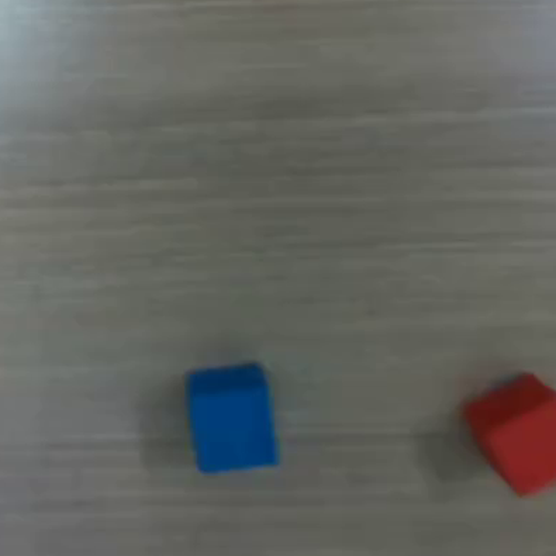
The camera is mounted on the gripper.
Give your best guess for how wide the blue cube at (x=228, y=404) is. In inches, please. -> 1
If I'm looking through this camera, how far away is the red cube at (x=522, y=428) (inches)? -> 10
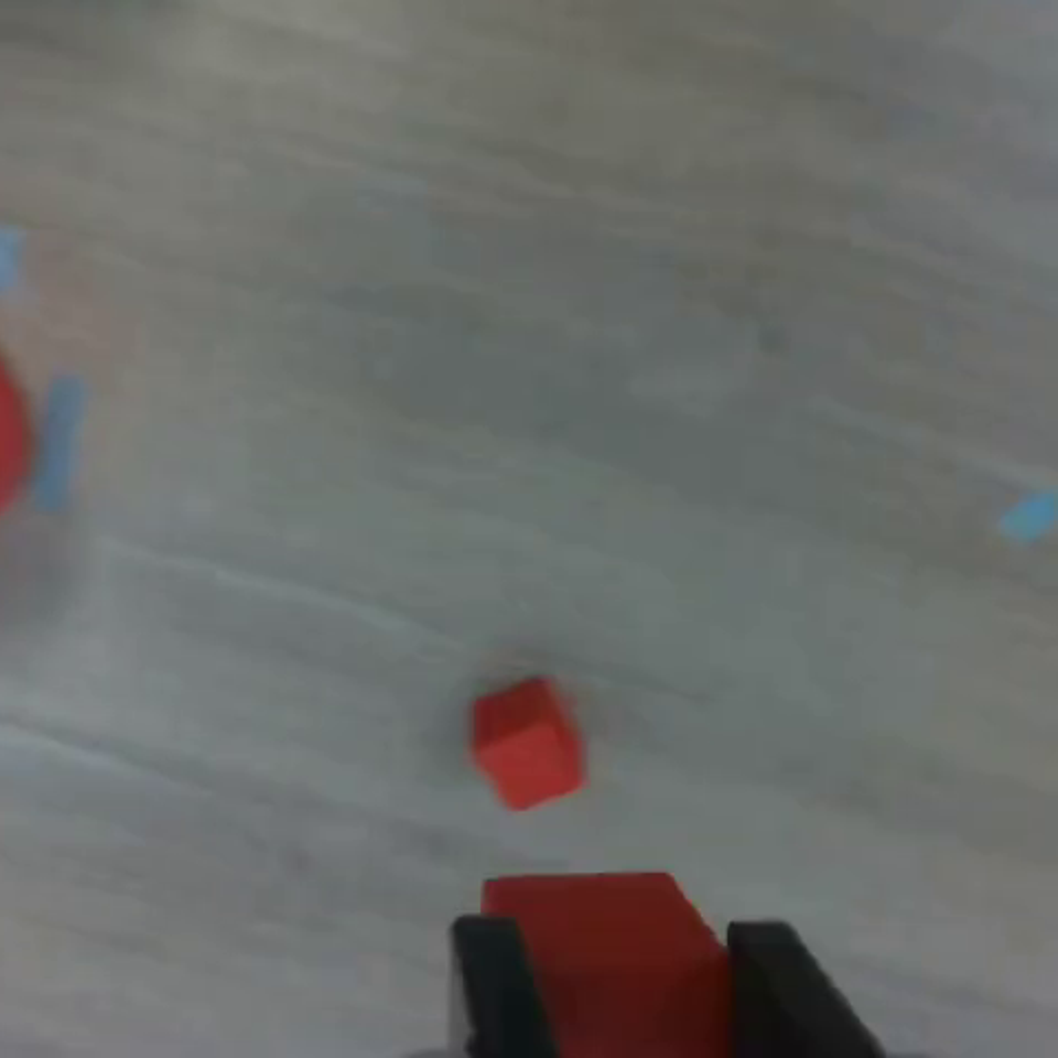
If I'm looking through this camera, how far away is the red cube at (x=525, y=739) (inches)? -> 15
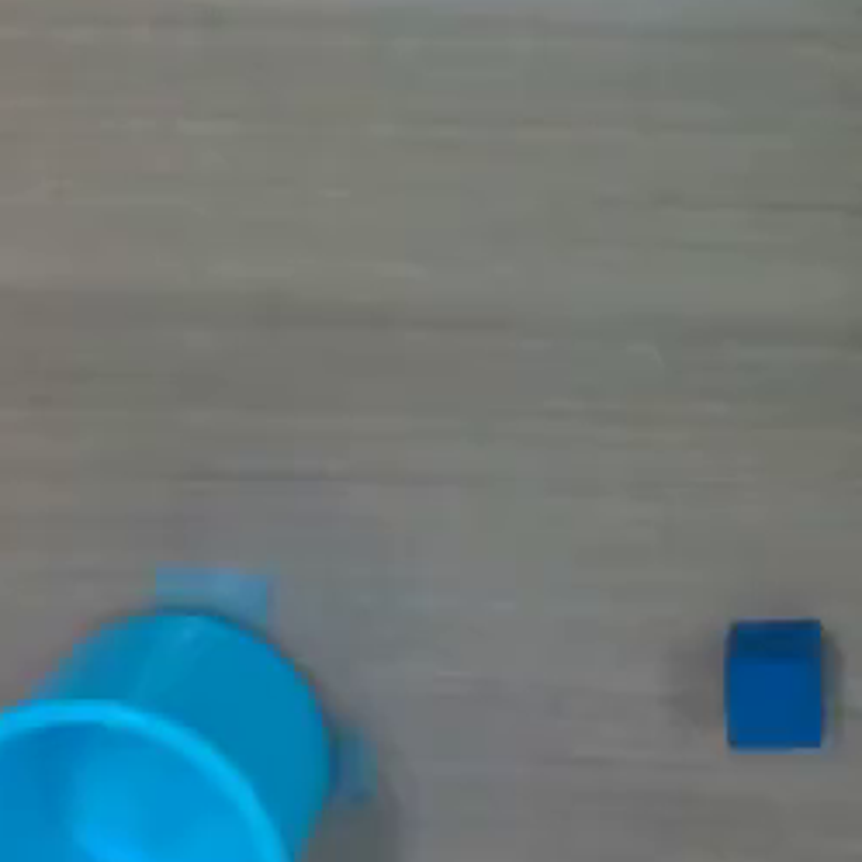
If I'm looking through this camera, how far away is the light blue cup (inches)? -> 24
